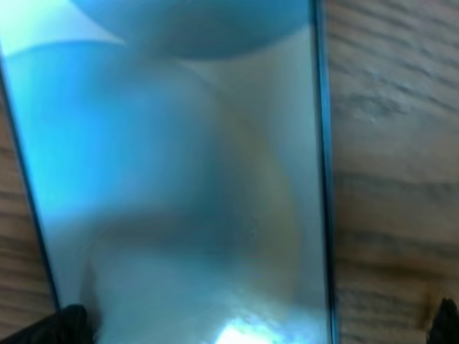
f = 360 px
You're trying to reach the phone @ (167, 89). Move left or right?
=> Left, as far as I can tell.
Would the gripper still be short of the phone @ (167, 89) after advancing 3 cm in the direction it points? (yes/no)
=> No.
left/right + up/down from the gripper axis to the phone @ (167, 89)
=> It's 2.2 cm to the left and 5.9 cm up.
